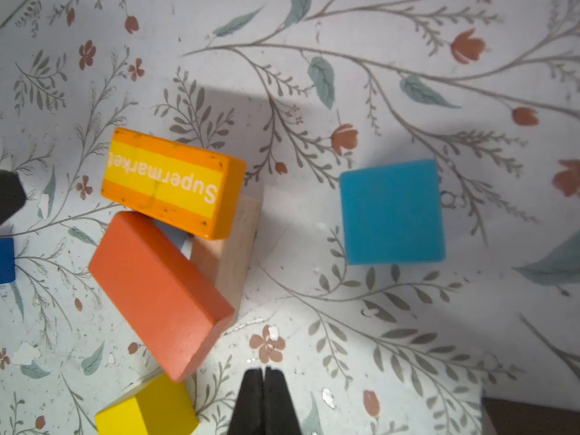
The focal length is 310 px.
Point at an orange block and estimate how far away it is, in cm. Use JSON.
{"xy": [167, 300], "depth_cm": 11.4}
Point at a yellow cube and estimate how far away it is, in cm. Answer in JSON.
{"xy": [148, 422], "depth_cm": 13.7}
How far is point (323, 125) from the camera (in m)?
0.138
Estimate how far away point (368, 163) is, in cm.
13.0
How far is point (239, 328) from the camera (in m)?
0.152
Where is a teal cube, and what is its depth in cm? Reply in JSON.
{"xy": [393, 232], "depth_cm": 9.8}
